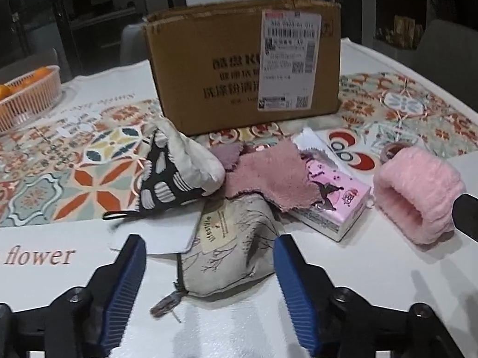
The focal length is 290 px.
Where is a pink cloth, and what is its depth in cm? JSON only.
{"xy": [268, 177], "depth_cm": 23.9}
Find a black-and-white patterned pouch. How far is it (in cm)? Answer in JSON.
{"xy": [176, 173], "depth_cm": 20.2}
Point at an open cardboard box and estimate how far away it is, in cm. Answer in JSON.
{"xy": [245, 66], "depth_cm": 30.9}
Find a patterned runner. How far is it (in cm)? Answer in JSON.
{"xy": [28, 177], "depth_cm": 34.4}
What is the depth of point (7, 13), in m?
1.29
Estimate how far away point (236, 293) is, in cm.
18.5
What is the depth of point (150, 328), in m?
0.17
